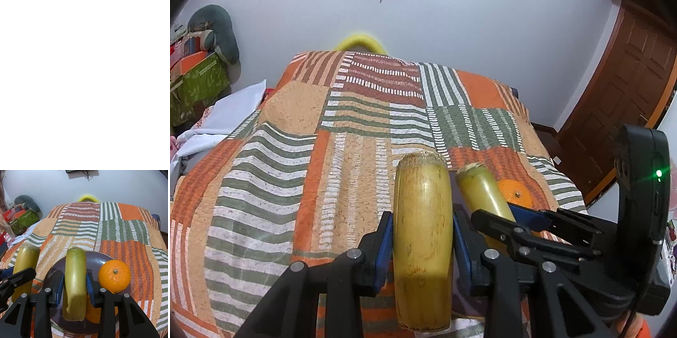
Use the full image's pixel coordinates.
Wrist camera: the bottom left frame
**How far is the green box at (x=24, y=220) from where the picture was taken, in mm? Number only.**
995

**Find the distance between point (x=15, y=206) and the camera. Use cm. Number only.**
87.0

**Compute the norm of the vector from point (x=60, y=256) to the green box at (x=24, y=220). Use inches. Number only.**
52.1

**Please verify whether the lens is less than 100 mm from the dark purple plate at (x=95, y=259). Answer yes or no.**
No.

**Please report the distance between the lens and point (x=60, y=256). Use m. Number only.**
0.236

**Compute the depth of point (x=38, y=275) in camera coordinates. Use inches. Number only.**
7.5

